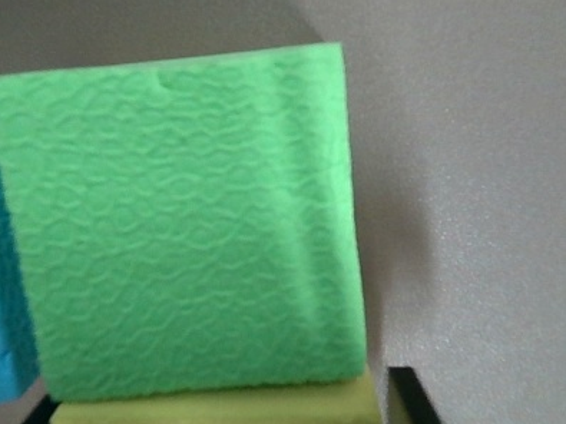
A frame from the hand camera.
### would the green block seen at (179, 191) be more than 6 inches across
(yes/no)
no

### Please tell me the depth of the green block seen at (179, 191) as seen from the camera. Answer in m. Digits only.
0.09

